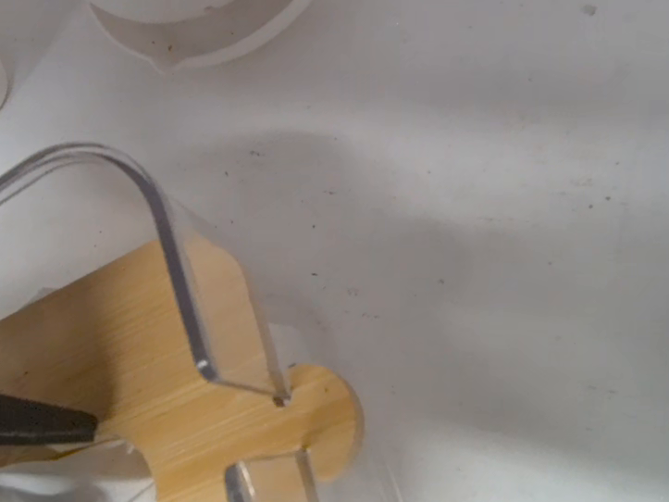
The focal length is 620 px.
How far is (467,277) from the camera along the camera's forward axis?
0.199 meters

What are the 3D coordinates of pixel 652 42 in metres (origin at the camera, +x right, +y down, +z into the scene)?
(0.095, -0.058, 0.202)

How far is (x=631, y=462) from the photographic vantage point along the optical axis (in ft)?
0.574

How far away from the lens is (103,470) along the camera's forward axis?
0.126 metres

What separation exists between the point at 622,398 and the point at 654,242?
0.043 meters

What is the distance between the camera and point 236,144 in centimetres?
23.4

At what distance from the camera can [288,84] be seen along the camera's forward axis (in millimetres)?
234

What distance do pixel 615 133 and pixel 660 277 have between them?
0.043 metres

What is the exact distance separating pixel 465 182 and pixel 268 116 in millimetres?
76

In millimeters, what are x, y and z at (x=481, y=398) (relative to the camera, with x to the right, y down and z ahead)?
(44, 42, 189)

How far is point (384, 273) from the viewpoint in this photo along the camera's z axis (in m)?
0.207

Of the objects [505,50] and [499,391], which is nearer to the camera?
[499,391]

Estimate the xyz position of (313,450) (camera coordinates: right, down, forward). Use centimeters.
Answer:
(-0.4, 3.6, 11.8)

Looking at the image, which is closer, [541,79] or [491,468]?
[491,468]

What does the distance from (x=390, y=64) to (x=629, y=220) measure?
9.1 centimetres

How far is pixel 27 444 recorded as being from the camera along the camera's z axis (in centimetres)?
12.3

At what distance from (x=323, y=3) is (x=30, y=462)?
0.179m

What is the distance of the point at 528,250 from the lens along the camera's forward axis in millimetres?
196

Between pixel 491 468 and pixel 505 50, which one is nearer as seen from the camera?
pixel 491 468

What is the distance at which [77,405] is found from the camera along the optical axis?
130 mm

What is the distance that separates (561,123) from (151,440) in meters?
0.152
